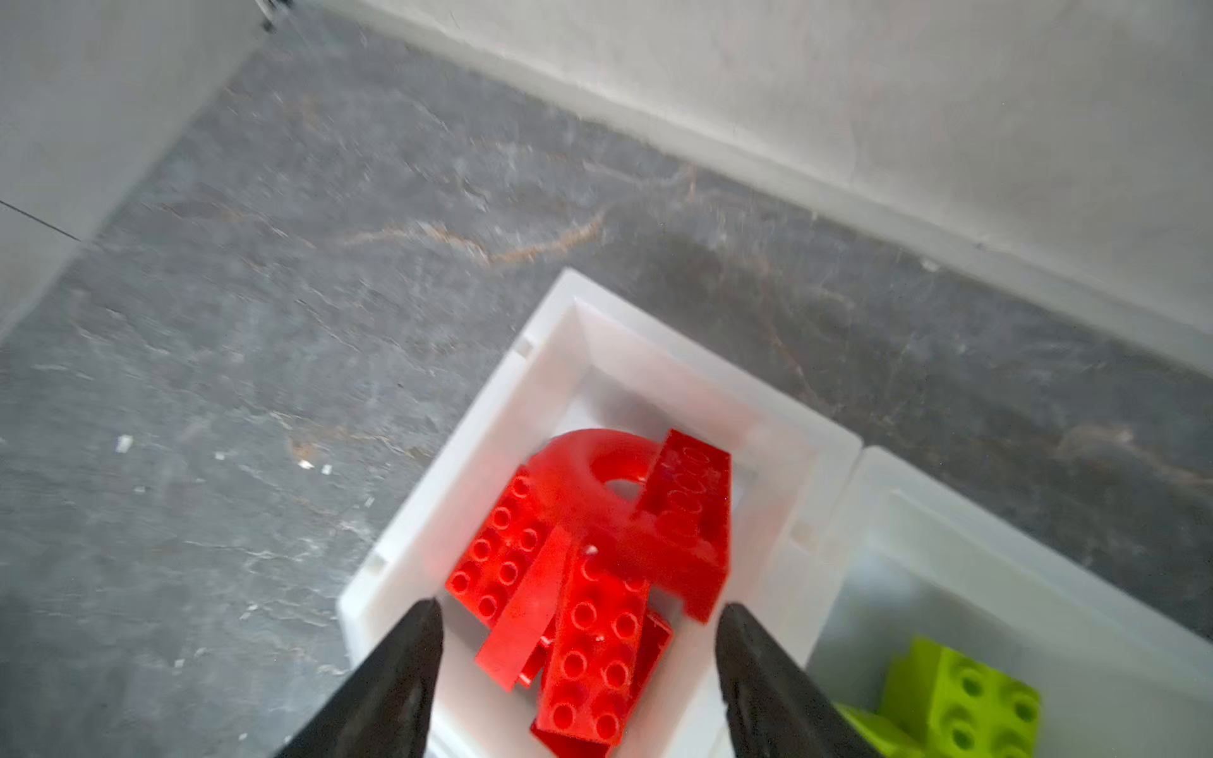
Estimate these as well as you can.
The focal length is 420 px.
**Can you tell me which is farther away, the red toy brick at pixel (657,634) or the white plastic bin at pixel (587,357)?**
The white plastic bin.

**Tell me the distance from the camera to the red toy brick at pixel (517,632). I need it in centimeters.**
Approx. 17.7 cm.

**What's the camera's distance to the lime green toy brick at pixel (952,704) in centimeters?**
Approx. 14.9 cm.

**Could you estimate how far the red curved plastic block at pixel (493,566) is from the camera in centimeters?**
Approx. 19.6 cm.

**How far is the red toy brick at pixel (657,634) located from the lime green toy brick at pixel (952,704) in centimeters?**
Approx. 10.3 cm.

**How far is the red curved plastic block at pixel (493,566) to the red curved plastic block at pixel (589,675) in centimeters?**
Approx. 6.3 cm.

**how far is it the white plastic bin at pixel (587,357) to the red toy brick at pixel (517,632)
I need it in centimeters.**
Approx. 12.0 cm.

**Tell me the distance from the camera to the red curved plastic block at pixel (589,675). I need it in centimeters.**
Approx. 15.6 cm.

